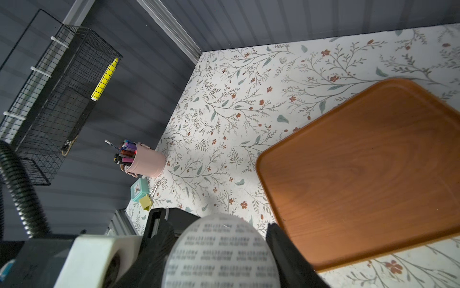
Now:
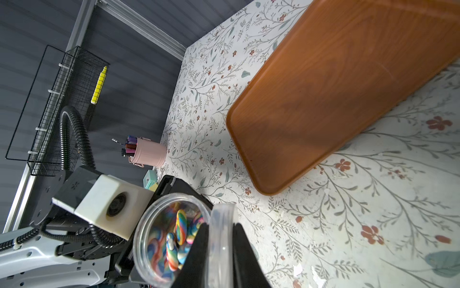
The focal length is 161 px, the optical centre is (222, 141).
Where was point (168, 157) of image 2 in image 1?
[167, 171]
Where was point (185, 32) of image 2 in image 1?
[206, 35]
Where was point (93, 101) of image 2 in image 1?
[94, 98]
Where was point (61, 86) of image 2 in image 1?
[49, 64]
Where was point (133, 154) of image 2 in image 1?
[129, 164]
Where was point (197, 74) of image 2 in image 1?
[217, 90]
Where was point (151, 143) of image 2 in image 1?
[150, 152]
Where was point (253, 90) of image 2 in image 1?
[291, 142]
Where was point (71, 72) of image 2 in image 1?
[65, 49]
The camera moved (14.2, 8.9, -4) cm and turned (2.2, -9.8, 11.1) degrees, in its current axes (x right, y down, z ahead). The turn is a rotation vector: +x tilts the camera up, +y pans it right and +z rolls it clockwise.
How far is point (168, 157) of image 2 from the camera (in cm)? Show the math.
Same point in image 1: (167, 171)
Lens distortion: small
With the camera's turn undone = (167, 171) rotated by (-2.2, 9.8, -11.1) degrees = (203, 183)
Shift in x = 203 - 168 = 35 px
Pixels from centre = 203 - 222 = -19 px
Depth = (focal length * move right - pixels from centre * move ahead) / shift = (161 * 14.2 - (-19) * (-4)) / 35 = (2286.2 - 76) / 35 = 2210.2 / 35 = 63.1 cm
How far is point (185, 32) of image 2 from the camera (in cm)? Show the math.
Same point in image 1: (206, 35)
Lens distortion: small, but non-square pixels can throw off triangulation
Estimated depth: about 68.6 cm
